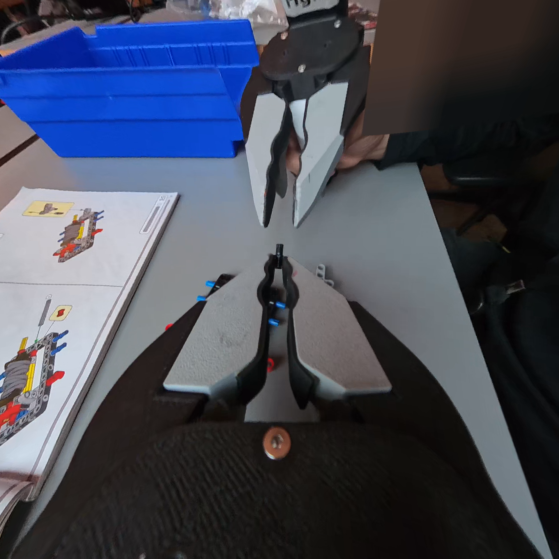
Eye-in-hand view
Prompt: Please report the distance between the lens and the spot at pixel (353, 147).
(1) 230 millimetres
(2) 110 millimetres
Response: (1) 230 millimetres

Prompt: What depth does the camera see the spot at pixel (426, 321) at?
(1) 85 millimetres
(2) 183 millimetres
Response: (2) 183 millimetres

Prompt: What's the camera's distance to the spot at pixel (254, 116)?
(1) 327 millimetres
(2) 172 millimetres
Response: (2) 172 millimetres

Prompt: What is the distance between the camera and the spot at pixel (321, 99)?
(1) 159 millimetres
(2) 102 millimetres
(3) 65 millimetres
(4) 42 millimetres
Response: (1) 159 millimetres

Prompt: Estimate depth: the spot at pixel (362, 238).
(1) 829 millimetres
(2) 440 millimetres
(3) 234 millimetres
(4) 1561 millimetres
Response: (3) 234 millimetres

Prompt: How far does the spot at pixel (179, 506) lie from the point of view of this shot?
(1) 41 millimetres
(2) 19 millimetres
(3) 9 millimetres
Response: (1) 41 millimetres

